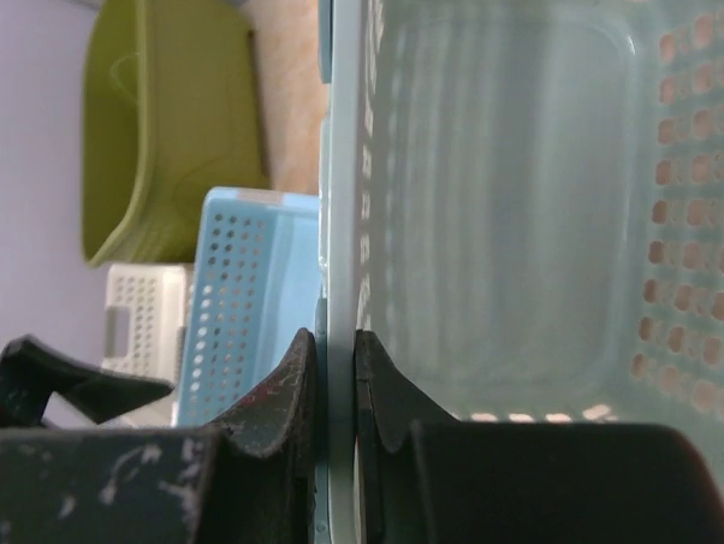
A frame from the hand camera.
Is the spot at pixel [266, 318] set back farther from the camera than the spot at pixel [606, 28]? yes
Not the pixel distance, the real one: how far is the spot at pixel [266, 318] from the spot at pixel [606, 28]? ~401 millimeters
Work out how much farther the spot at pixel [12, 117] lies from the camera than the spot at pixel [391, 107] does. ~453 millimeters
